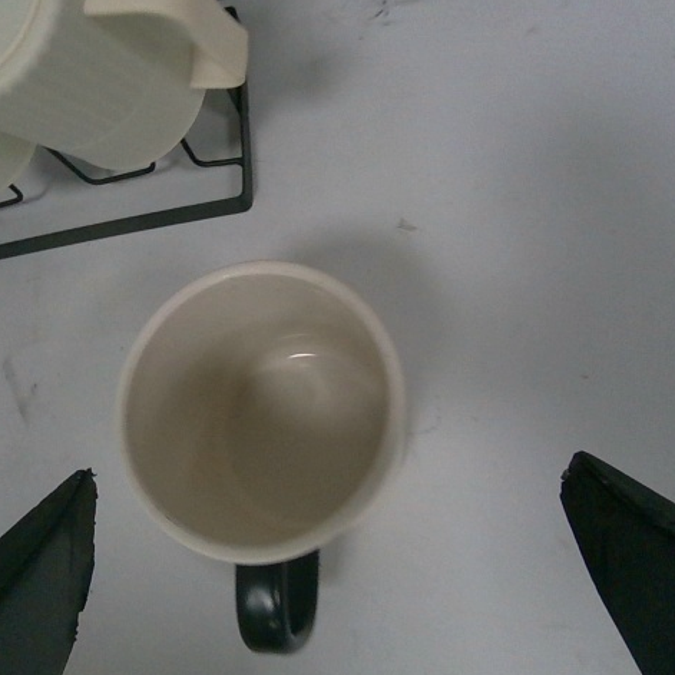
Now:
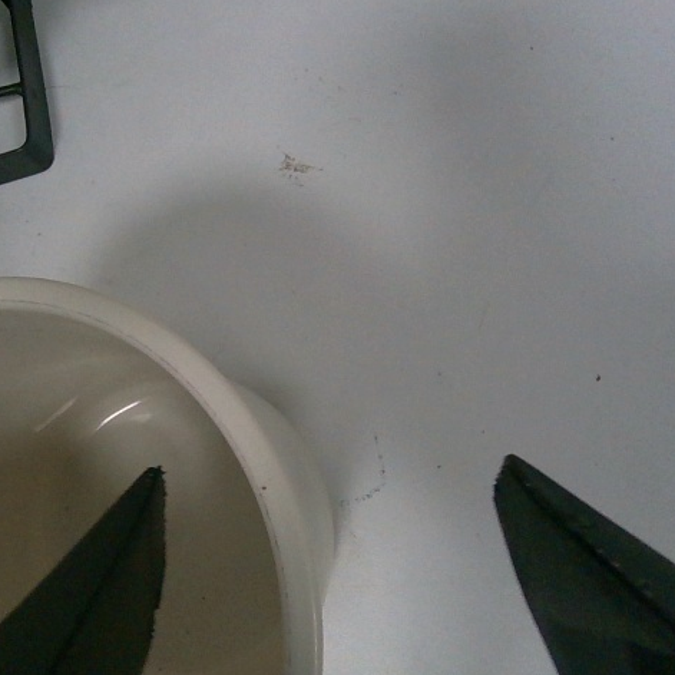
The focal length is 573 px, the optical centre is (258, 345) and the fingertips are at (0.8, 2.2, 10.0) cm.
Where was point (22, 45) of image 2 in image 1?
[245, 133]
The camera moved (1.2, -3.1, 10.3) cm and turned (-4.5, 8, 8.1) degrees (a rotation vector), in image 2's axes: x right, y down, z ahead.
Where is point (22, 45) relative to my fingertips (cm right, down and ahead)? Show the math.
Same point in image 1: (245, 133)
Lens distortion: small
Without the rotation = (245, 133) rotated by (4.5, -8, -8.1) degrees = (128, 86)
Shift in x = 128 - 22 = 106 px
Pixels from centre = 128 - 258 = -130 px
Depth = (focal length × move right - pixels from centre × move ahead) / shift = (573 × 1.2 - (-130) × 10.3) / 106 = (687.6 - (-1339)) / 106 = 2026.6 / 106 = 19.1 cm
Right of the camera ≈ -8.0 cm
Down from the camera ≈ -10.1 cm
Offset = (right, down, depth) - fingertips = (-8.0, -10.1, 19.1) - (0.8, 2.2, 10.0) = (-8.8, -12.3, 9.1) cm
Between the fingers? no
